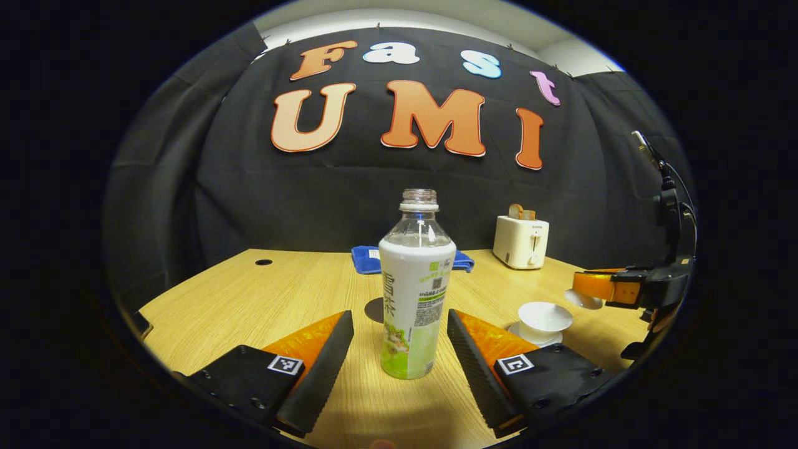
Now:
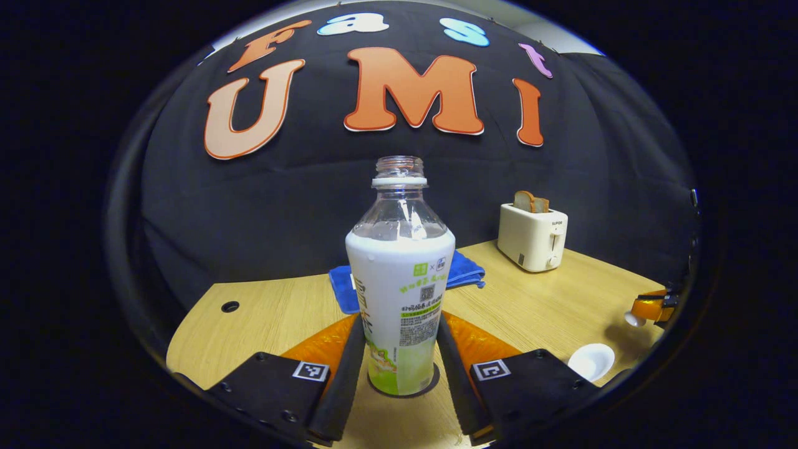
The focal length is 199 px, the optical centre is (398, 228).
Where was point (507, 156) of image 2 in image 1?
[505, 176]
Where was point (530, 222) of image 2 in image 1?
[515, 226]
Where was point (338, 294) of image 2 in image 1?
[356, 262]
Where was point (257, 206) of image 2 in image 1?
[306, 190]
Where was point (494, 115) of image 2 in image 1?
[495, 141]
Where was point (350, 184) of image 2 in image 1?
[380, 184]
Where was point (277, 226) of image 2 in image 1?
[318, 208]
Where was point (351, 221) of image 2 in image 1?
[376, 212]
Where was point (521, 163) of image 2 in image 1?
[518, 182]
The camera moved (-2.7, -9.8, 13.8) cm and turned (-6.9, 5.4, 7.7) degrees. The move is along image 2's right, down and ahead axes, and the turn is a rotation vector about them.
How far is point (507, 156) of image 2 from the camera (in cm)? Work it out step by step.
In image 1: (505, 176)
Lens distortion: too large to triangulate
Estimated depth: about 46.9 cm
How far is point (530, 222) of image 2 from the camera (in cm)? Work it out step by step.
In image 1: (515, 226)
Lens distortion: too large to triangulate
Estimated depth: about 38.2 cm
